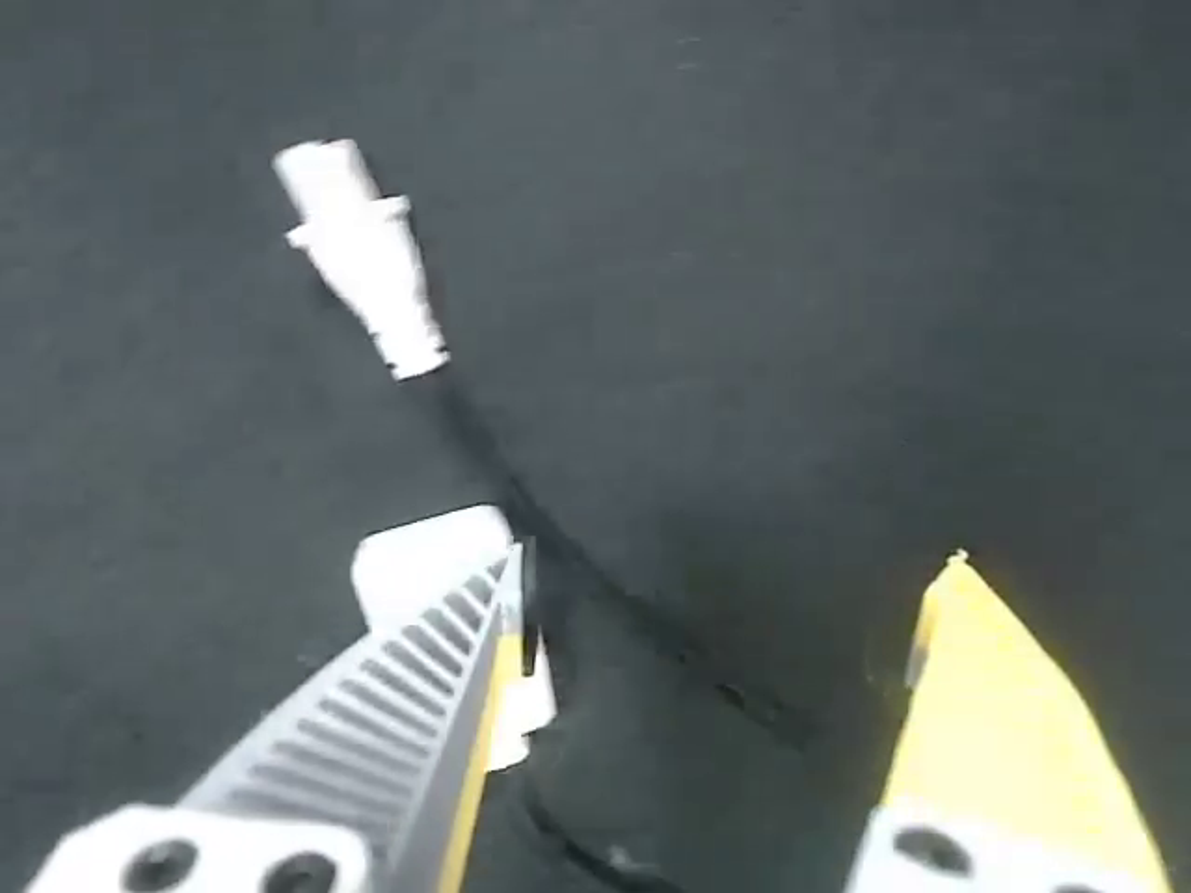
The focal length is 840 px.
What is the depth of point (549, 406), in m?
0.193
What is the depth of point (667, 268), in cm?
19.4
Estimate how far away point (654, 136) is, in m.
0.193
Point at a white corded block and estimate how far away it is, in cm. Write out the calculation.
Location: (354, 233)
Edge pixels: (291, 149), (444, 343)
Apparent span = √((444 - 291)² + (343 - 149)²) = 247 px
Actual span ≈ 5.2 cm
Depth = focal length × actual span / apparent span = 840 × 5.2 / 247 = 17.7 cm
